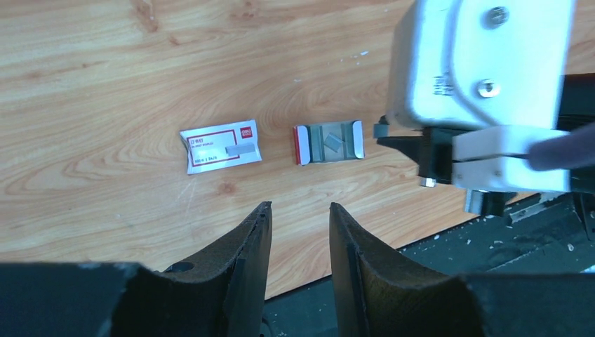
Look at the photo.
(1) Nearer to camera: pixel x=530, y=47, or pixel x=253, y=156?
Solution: pixel x=530, y=47
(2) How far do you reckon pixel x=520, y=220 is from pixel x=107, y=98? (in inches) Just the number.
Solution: 18.3
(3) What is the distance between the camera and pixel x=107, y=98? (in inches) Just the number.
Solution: 10.2
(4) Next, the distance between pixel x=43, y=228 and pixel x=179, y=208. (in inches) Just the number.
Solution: 4.2
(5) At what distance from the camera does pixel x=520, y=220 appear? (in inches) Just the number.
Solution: 14.5
